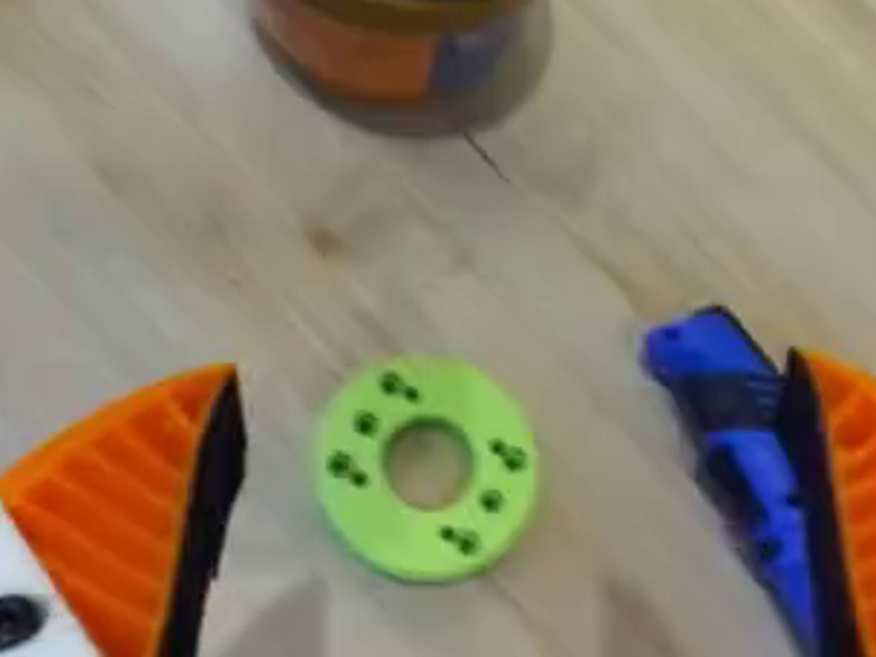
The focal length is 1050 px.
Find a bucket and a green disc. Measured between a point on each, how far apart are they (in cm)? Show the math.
Bucket: at (381, 47), depth ≈ 40.7 cm
Green disc: at (419, 543), depth ≈ 40.5 cm
Difference in the image plane ≈ 19.2 cm
Depth difference = 40.7 - 40.5 = 0.2 cm
Straight-line distance = √(difference in the image plane² + depth difference²) = √(19.2² + 0.2²) = 19.2 cm
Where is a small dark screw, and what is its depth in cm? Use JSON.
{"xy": [10, 620], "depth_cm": 12.0}
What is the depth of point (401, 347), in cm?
45.0
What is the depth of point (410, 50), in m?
0.411
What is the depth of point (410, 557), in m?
0.402
